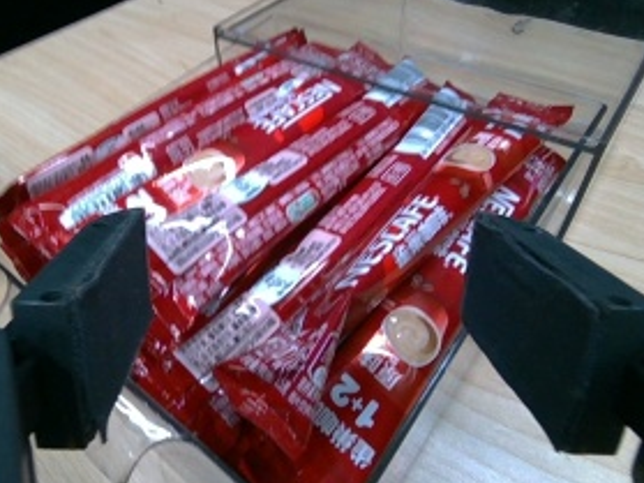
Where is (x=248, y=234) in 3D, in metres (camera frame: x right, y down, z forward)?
(-0.020, -0.002, 0.131)

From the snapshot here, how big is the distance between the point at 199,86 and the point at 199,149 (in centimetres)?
4.6

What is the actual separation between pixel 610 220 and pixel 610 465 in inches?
5.53

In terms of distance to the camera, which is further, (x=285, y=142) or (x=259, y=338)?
(x=285, y=142)

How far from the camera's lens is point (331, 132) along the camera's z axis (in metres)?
0.162

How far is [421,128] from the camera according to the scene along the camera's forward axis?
0.575 feet

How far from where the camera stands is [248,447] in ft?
0.371

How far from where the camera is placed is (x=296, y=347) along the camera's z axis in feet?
0.383

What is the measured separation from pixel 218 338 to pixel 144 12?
48.2cm

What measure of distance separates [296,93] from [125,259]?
0.383ft

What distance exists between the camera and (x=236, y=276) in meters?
0.127

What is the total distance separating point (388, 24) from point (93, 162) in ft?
0.754

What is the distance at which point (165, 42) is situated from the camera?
0.449 meters

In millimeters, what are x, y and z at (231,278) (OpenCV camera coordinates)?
(-23, 9, 126)

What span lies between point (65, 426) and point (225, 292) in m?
0.063

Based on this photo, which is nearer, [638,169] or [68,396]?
[68,396]

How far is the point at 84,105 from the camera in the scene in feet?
1.234

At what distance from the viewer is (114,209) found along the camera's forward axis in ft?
0.445

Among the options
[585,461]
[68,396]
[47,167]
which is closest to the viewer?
[68,396]

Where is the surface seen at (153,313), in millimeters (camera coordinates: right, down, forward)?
(-40, 17, 116)

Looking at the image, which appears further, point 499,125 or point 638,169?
point 638,169

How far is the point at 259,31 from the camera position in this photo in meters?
0.223

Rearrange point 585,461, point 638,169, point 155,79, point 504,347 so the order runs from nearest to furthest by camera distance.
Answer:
1. point 504,347
2. point 585,461
3. point 638,169
4. point 155,79
